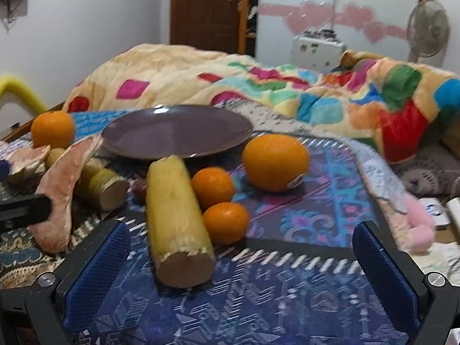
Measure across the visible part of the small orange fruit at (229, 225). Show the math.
Actual size ≈ 2.9 cm
Edges: (219, 203), (236, 241)
Apparent size = √((236 - 219)² + (241 - 203)²) = 42 px
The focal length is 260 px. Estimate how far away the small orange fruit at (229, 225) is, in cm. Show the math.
Distance = focal length × actual size / apparent size = 260 × 2.9 / 42 = 18.0 cm
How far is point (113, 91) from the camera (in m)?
0.686
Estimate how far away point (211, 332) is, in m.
0.114
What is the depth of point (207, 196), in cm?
19.7
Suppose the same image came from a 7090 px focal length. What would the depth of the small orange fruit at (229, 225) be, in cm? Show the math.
Distance = focal length × actual size / apparent size = 7090 × 2.9 / 42 = 489.5 cm
